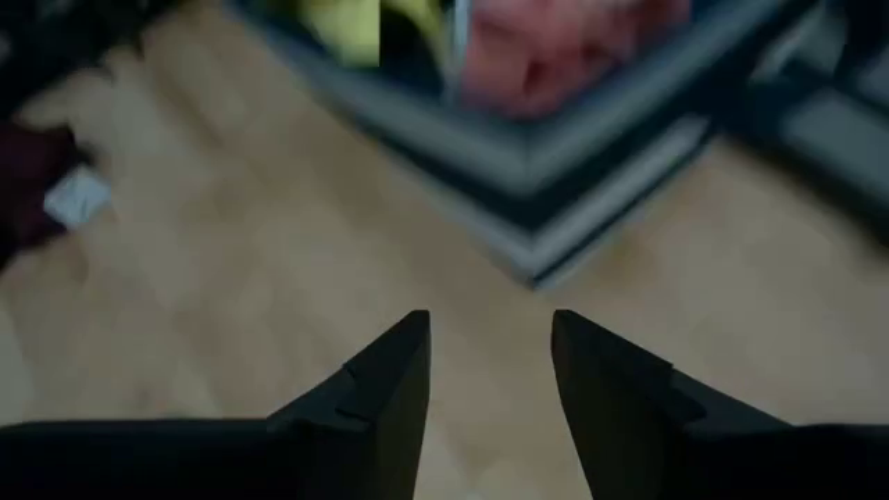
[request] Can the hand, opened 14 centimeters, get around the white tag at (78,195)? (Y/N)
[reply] Y
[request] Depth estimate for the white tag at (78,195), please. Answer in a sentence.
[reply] The white tag at (78,195) is at a depth of 46.0 centimeters.
